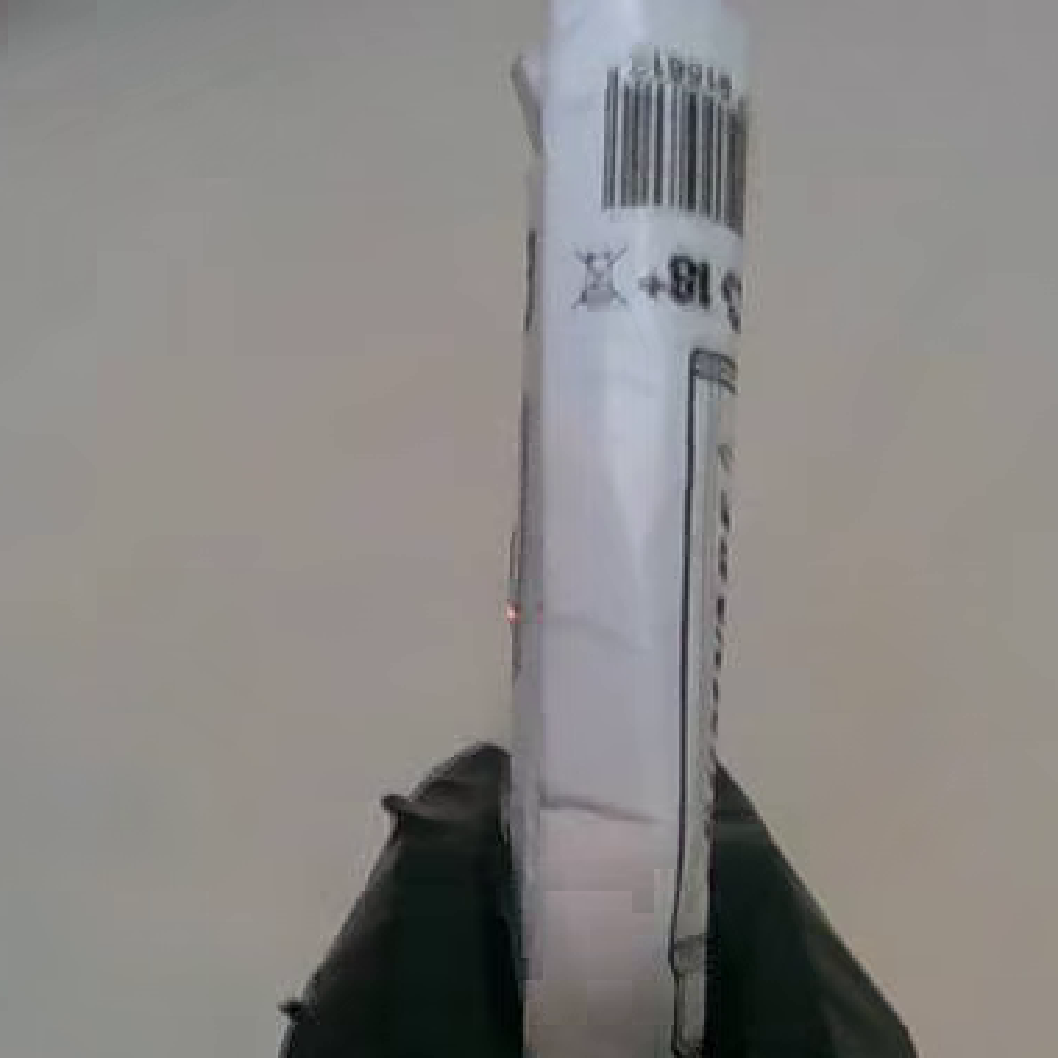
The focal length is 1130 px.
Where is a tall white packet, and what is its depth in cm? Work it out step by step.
Pixel: (641, 82)
Edge pixels: (515, 666), (715, 669)
Size in pixels = √((715 - 515)² + (669 - 666)²) = 200 px
Physical size ≈ 1.2 cm
Distance = focal length · physical size / size in pixels = 1130 · 1.2 / 200 = 6.8 cm
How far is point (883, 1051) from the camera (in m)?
0.066
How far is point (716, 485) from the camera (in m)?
0.066
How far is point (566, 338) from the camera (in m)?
0.066
